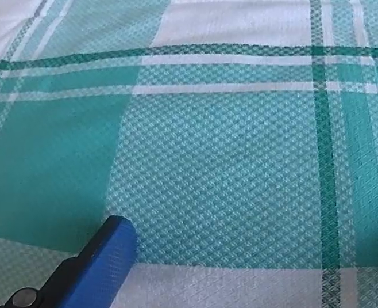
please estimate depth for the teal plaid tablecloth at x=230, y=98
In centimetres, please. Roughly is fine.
Looks like 14 cm.

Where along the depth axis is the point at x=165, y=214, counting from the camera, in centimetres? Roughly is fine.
12 cm, roughly.

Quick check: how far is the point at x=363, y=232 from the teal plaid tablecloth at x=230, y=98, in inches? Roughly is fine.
Around 3 in.

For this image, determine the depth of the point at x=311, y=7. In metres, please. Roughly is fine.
0.16 m from the camera.

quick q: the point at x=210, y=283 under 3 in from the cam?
No

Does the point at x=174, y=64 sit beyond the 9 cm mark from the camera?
Yes

